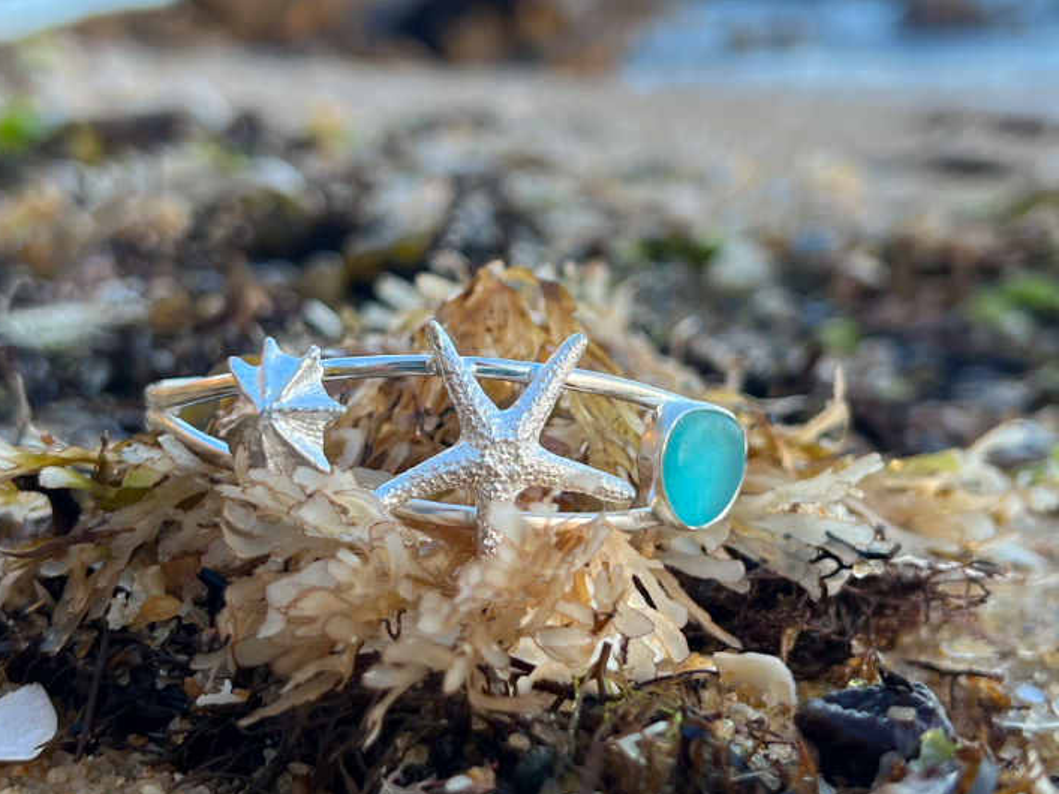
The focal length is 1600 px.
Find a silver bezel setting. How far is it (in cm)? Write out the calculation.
Position in the image: (658, 454)
Endpoints: (673, 402), (673, 528)
Span in the image = 528 − 402 = 126 px
Real span ≈ 1.3 cm
Distance = focal length × real span / span in the image = 1600 × 1.3 / 126 = 16.5 cm
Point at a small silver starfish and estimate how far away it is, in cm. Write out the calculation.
Position in the image: (499, 441)
Endpoints: (376, 492), (628, 483)
Span in the image = √((628 − 376)² + (492 − 483)²) = 252 px
Real span ≈ 2.6 cm
Distance = focal length × real span / span in the image = 1600 × 2.6 / 252 = 16.5 cm
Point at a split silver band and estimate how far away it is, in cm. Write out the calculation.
Position in the image: (501, 370)
Endpoints: (146, 393), (743, 460)
Span in the image = √((743 − 146)² + (460 − 393)²) = 601 px
Real span ≈ 6.4 cm
Distance = focal length × real span / span in the image = 1600 × 6.4 / 601 = 17.0 cm
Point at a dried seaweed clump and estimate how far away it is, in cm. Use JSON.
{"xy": [433, 579], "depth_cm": 15.6}
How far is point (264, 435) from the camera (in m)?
0.162
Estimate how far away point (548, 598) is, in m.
0.153
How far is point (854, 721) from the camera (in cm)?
14.8
